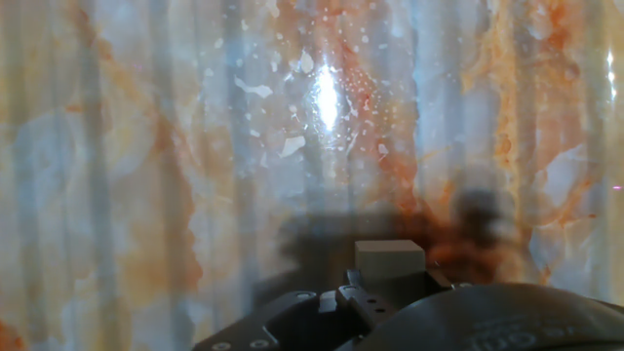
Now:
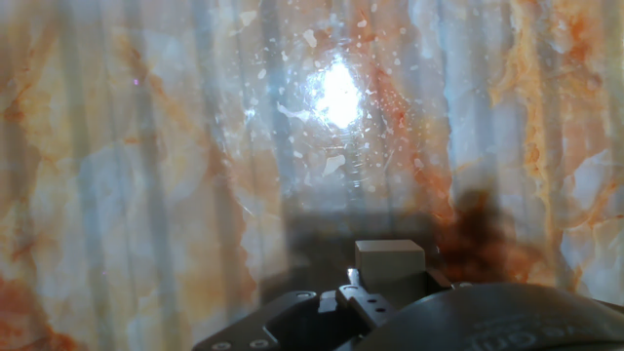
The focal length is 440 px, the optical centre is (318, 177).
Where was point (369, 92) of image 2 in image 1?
[333, 69]
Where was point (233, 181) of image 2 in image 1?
[183, 158]
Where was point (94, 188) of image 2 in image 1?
[30, 158]
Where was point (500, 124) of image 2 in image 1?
[471, 111]
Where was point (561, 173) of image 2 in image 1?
[532, 166]
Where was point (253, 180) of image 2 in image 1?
[204, 158]
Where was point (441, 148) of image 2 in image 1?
[407, 134]
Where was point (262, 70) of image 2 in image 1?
[219, 39]
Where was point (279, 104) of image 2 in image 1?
[236, 77]
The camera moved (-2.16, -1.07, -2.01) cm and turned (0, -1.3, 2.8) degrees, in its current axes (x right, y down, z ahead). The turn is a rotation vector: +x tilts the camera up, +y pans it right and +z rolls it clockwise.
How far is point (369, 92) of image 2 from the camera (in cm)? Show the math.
In image 1: (333, 69)
Lens distortion: small
With the camera's turn undone = (333, 69) rotated by (0, 1.3, -2.8) degrees = (338, 68)
Shift in x = 338 − 369 = -31 px
Pixels from centre = 338 − 318 = 20 px
Depth = (focal length × move right − pixels from centre × move ahead) ÷ shift = (440 × (-2.16) − 20 × (-2.01)) ÷ (-31) = (-950.4 − (-40.2)) ÷ (-31) = -910.2 ÷ (-31) = 29.4 cm
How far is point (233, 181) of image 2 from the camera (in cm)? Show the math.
In image 1: (183, 158)
Lens distortion: small
With the camera's turn undone = (183, 158) rotated by (0, 1.3, -2.8) degrees = (193, 164)
Shift in x = 193 − 233 = -40 px
Pixels from centre = 193 − 318 = -125 px
Depth = (focal length × move right − pixels from centre × move ahead) ÷ shift = (440 × (-2.16) − (-125) × (-2.01)) ÷ (-40) = (-950.4 − 251.25) ÷ (-40) = -1201.65 ÷ (-40) = 30.0 cm
